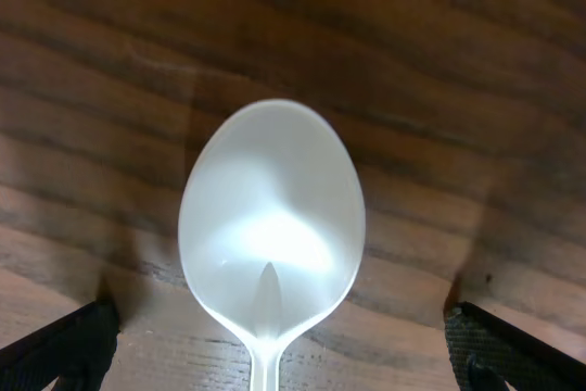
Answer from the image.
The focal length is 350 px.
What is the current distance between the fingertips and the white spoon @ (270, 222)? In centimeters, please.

It measures 3.2 cm.

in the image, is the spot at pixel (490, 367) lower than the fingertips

Yes.

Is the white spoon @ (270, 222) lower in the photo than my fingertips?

No.

